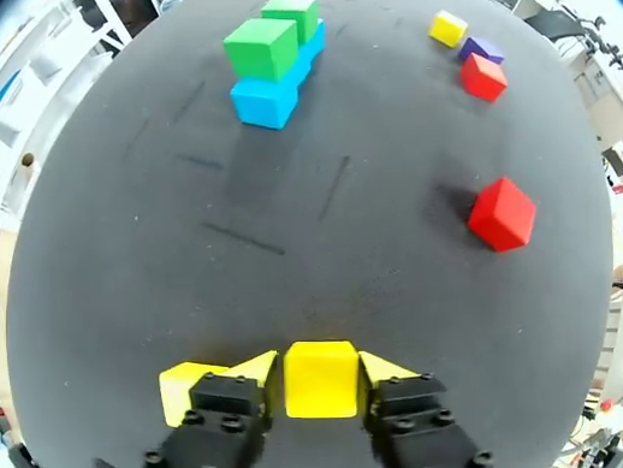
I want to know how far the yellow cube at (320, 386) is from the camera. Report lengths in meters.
0.088 m from the camera.

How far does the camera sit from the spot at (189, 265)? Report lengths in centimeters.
Roughly 13.2 cm.

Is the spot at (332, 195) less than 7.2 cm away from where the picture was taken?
no

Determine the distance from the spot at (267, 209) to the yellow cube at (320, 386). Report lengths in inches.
I'd say 3.7 in.

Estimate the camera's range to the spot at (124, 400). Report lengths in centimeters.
10.9 cm, roughly.

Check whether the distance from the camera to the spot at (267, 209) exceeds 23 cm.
no

